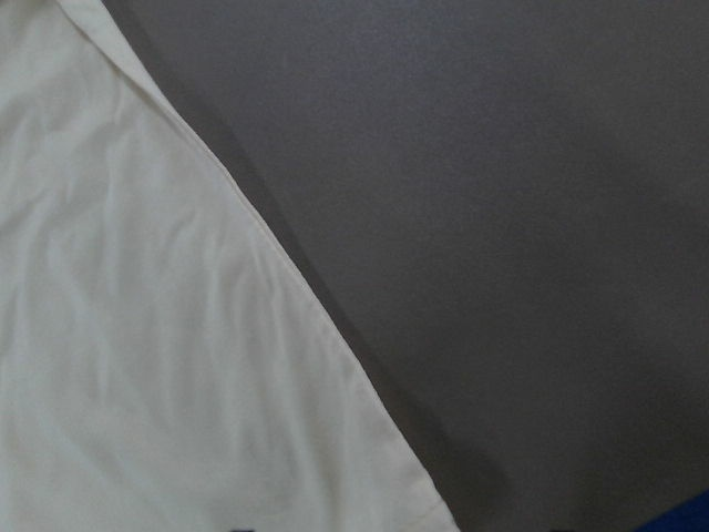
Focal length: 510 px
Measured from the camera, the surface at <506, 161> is 18 centimeters away.
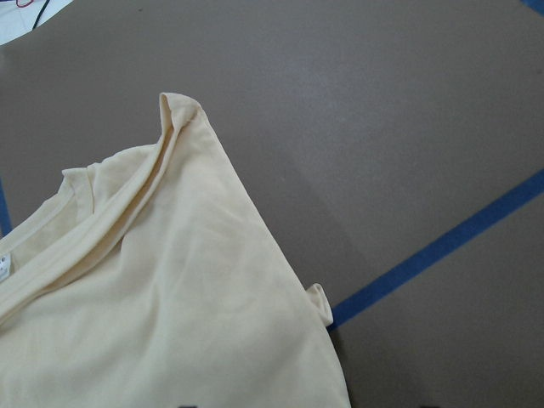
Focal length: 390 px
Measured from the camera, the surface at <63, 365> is 25 centimeters away.
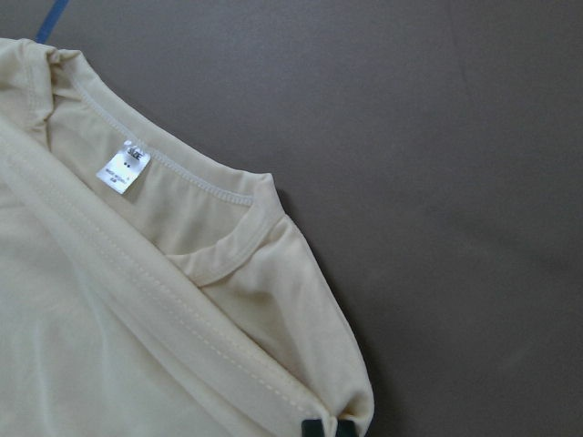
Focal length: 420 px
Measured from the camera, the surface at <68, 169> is 24 centimeters away.
